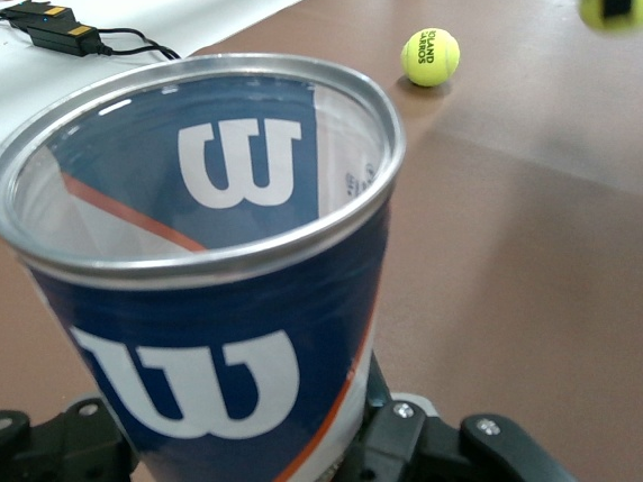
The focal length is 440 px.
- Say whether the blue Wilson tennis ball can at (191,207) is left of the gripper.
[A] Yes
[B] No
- [A]
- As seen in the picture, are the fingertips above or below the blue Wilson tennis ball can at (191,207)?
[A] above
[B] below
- [B]
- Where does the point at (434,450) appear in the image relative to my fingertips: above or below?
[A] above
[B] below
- [B]
